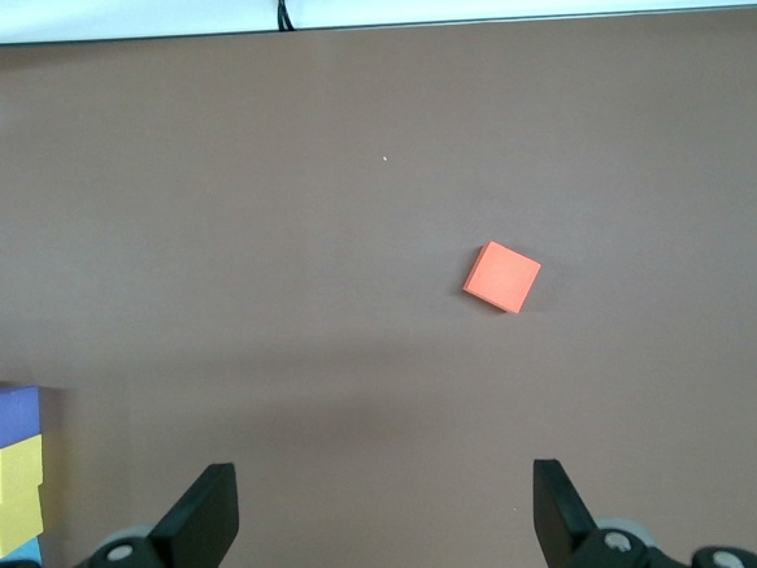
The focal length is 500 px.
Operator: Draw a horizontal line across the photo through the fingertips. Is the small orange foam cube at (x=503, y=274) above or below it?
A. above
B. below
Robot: A
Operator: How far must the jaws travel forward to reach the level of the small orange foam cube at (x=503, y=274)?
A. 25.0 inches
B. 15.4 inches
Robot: B
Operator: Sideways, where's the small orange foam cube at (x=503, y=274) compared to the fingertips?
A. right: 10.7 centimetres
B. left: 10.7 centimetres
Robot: A
